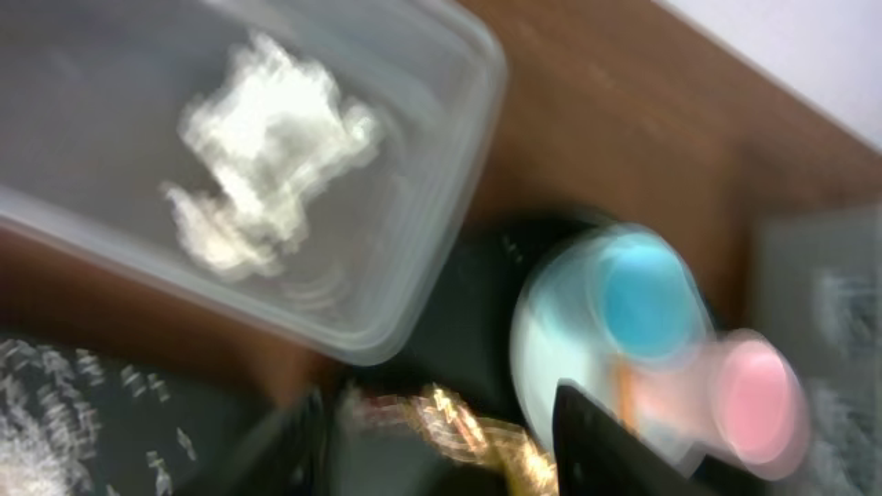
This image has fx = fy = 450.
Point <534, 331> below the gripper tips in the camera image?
no
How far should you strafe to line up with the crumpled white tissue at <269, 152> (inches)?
left 4.3 inches
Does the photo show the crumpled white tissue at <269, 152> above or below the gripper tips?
above
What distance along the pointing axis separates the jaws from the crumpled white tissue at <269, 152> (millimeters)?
approximately 210 millimeters
